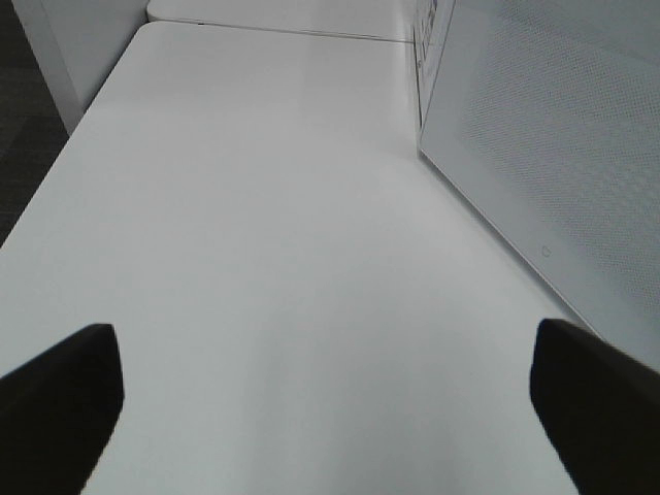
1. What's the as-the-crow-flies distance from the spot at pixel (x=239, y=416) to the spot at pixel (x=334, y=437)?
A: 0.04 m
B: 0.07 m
B
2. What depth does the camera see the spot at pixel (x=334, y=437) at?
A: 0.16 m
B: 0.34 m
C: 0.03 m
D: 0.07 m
B
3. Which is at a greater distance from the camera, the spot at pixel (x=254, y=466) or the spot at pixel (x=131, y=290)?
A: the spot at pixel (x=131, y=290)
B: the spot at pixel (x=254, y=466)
A
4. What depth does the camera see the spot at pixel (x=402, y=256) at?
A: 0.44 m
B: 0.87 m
A
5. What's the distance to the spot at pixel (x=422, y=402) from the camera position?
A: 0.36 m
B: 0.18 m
A
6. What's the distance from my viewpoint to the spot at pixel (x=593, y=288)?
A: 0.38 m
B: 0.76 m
A
